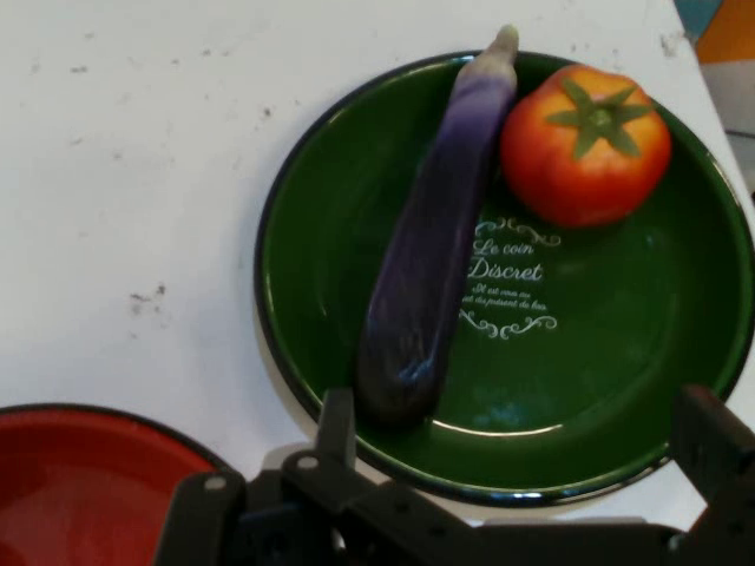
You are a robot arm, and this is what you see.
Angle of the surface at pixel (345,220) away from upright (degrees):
71
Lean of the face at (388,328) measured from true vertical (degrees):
85
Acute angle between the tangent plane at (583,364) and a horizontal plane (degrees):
2
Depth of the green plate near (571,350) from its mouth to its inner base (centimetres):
3
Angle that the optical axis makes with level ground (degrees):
66
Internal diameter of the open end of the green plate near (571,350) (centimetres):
21
